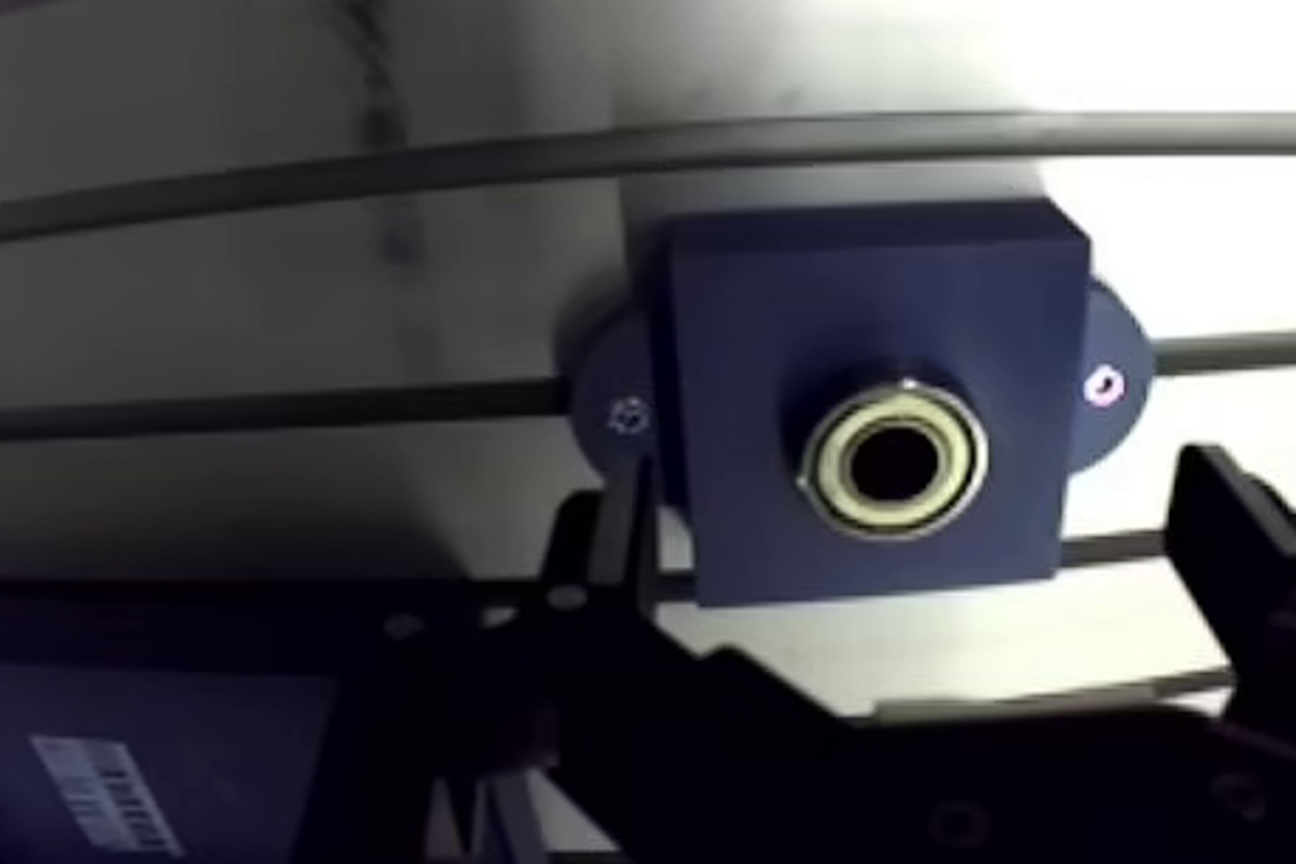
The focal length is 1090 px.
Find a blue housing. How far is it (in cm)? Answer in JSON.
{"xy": [780, 323], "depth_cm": 18.8}
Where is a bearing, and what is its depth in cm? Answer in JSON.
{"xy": [893, 456], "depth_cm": 19.6}
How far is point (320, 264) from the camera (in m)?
0.206
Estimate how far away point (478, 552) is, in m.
0.237
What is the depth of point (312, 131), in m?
0.194
